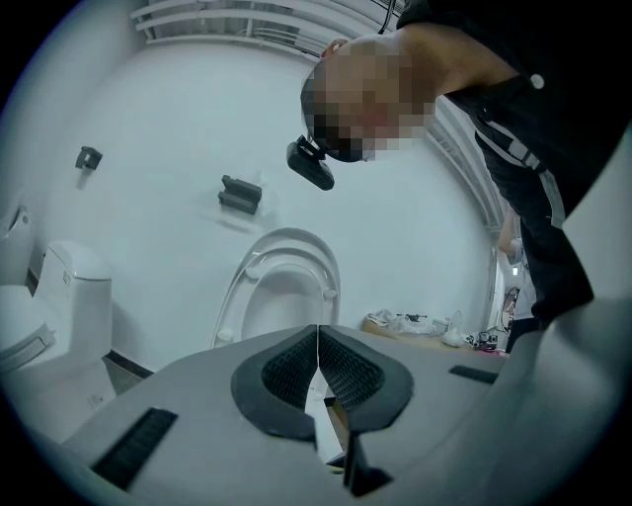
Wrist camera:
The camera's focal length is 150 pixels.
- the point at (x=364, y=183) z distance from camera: 0.850 meters.
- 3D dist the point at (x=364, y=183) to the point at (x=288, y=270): 0.715 meters.
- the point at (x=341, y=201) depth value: 0.787 meters.
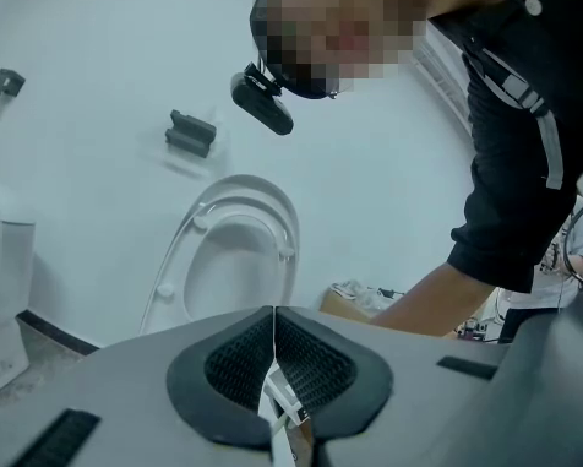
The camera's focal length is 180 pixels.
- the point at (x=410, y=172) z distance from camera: 1.133 meters.
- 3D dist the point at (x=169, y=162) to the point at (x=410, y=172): 1.412 meters.
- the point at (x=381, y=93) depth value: 0.961 meters.
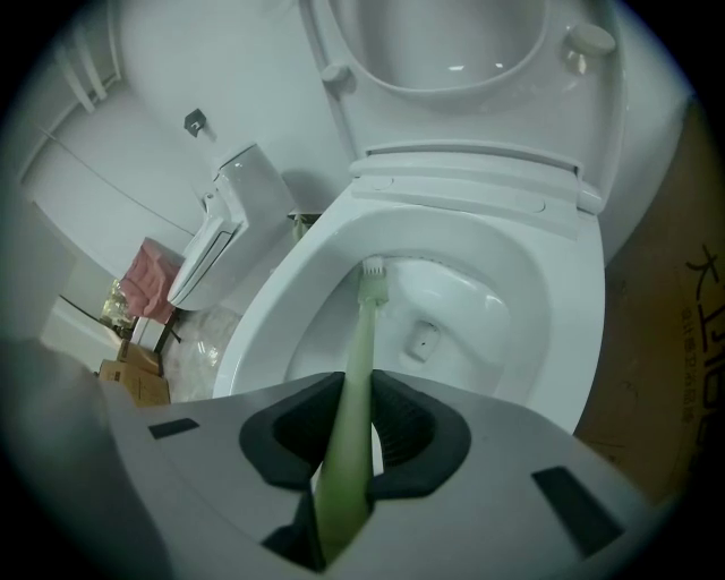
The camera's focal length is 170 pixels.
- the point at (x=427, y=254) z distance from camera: 0.267 meters.
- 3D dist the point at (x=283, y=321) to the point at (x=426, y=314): 0.269 meters.
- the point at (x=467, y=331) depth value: 0.261 meters.
